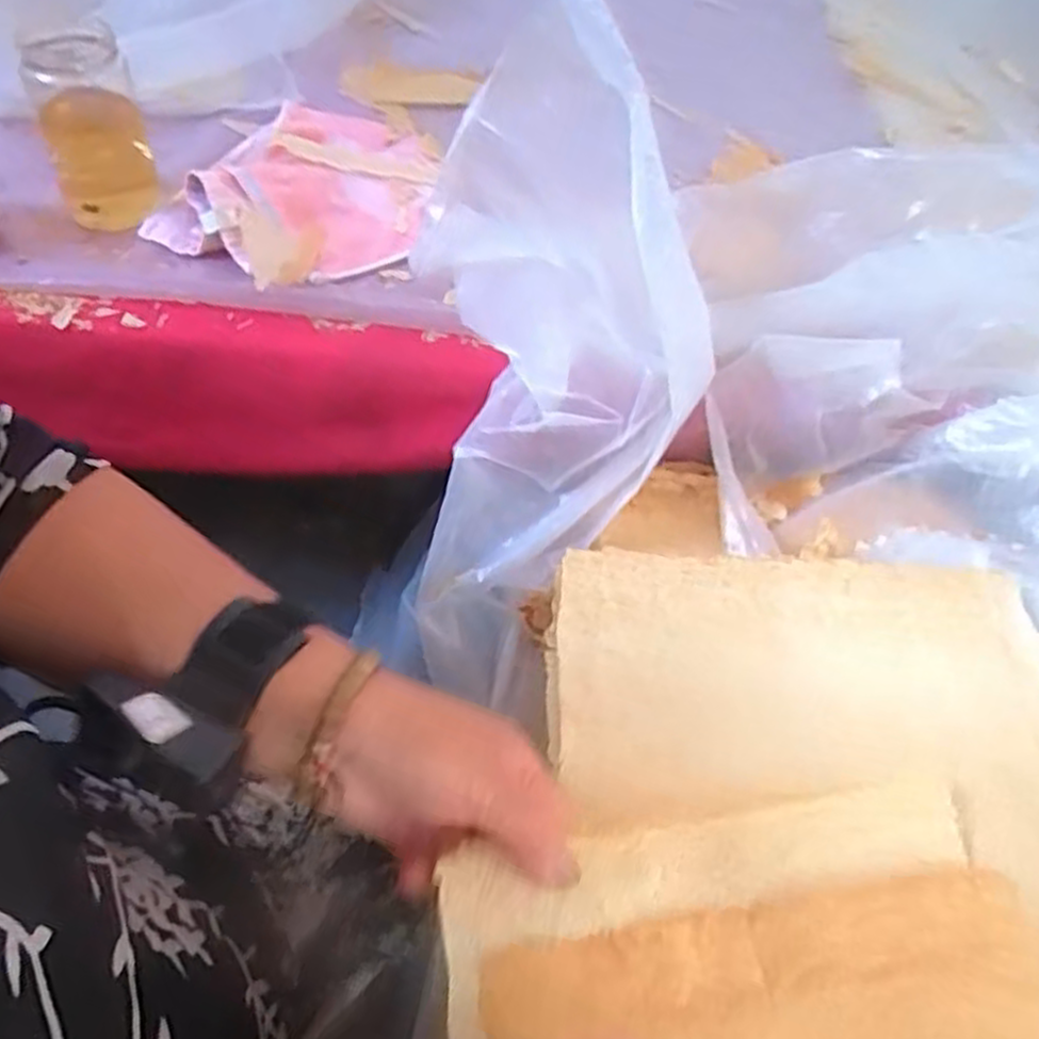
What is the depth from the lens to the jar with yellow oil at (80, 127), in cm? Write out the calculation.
Edge pixels: (60, 29), (127, 231)
Real span across the view: about 16.7 cm
Span in pixels = sqrt((127 - 60)^2 + (231 - 29)^2) = 213 px
Focal length: about 830 px
Depth = focal length * real span / span in pixels = 830 * 16.7 / 213 = 65.1 cm
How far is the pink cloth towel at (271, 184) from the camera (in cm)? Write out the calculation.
Edge pixels: (138, 228), (419, 228)
Real span across the view: about 24.1 cm
Span in pixels = 419 - 138 = 281 px
Depth = focal length * real span / span in pixels = 830 * 24.1 / 281 = 71.2 cm
